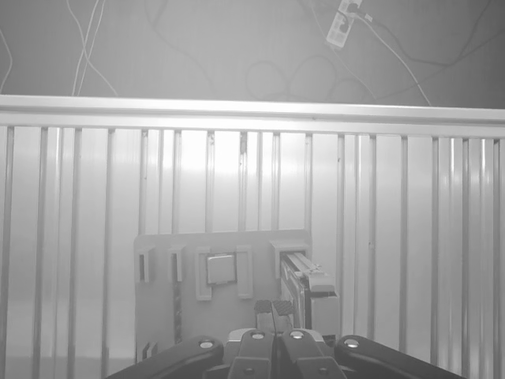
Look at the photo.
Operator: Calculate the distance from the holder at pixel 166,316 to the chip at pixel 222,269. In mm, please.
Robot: 87 mm
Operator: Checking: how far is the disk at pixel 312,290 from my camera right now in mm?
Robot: 213 mm
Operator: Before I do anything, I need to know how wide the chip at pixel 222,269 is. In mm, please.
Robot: 32 mm
